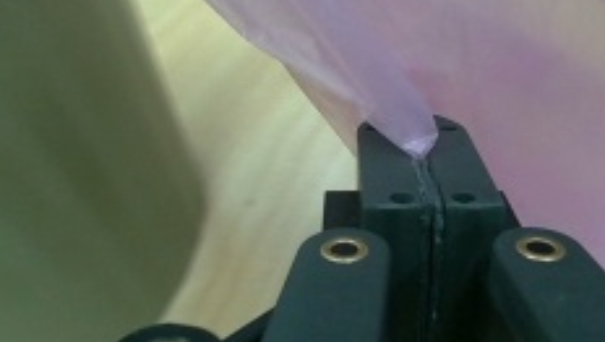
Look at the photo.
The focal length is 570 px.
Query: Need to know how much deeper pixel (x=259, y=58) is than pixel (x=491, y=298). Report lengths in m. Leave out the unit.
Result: 0.247
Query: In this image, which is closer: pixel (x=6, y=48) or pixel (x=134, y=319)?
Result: pixel (x=6, y=48)
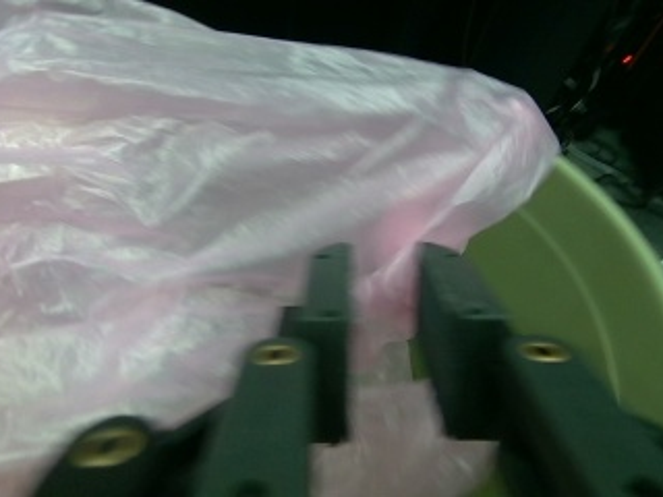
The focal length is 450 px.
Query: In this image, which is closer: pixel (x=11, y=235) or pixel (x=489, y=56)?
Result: pixel (x=11, y=235)
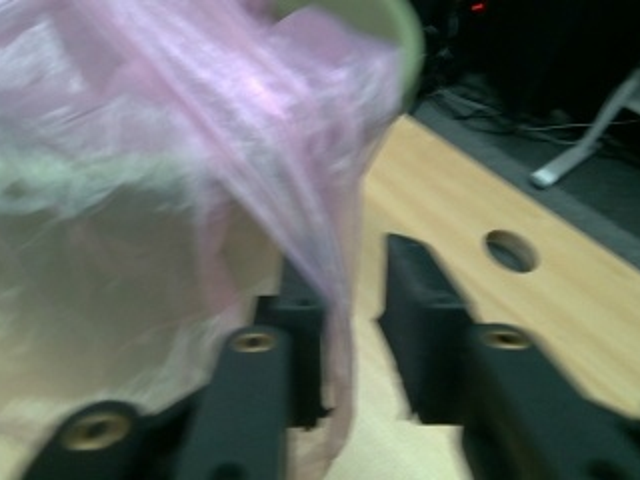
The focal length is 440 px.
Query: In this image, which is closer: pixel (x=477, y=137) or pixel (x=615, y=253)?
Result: pixel (x=615, y=253)
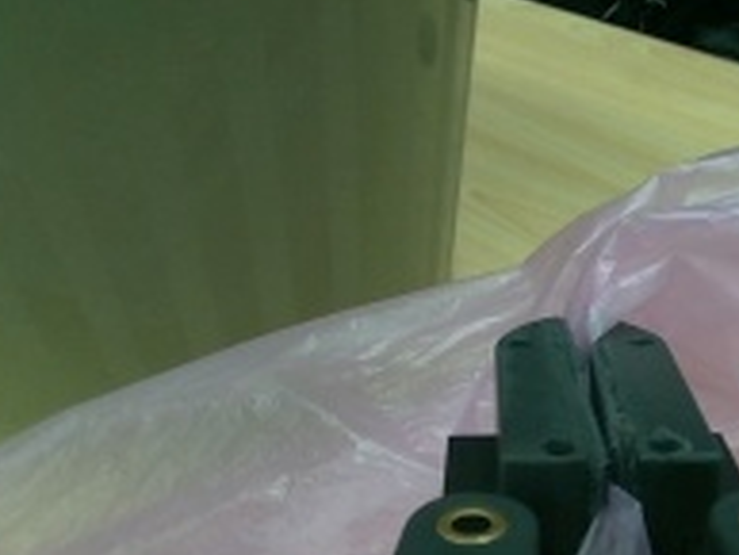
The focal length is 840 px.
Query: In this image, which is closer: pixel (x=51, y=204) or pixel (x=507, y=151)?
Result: pixel (x=51, y=204)
